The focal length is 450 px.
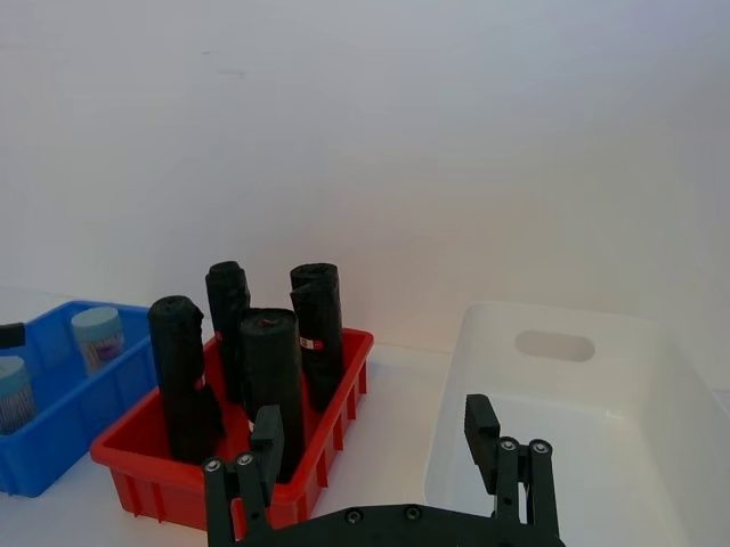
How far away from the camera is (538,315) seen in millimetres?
469

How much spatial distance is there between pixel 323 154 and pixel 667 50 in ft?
1.200

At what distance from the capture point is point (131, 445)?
1.249 feet

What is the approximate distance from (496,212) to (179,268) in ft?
1.517

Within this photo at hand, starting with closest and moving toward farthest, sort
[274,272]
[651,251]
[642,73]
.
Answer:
[642,73]
[651,251]
[274,272]

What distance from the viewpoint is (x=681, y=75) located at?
422 mm

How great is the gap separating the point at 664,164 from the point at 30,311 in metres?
0.898

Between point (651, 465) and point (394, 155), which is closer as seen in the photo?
point (651, 465)

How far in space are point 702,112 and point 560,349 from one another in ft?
0.874

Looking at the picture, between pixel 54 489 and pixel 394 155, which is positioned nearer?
pixel 54 489

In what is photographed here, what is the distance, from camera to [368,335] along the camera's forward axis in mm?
510

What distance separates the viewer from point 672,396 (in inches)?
15.17

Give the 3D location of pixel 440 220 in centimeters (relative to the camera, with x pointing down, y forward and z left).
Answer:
(-6.4, 53.9, -9.3)

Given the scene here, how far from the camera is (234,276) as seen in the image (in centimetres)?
45.4

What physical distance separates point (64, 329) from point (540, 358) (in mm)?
585

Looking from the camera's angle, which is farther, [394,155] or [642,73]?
[394,155]

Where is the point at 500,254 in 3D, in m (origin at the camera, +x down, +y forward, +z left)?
(-0.023, 0.533, -0.162)

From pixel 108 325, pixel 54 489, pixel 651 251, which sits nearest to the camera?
pixel 54 489

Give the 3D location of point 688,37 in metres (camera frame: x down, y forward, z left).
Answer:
(-0.219, 0.411, -0.299)

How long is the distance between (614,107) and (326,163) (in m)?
0.317

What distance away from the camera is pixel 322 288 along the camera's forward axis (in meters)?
0.428

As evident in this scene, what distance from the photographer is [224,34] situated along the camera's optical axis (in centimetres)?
53.3

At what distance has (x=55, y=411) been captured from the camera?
39.2cm
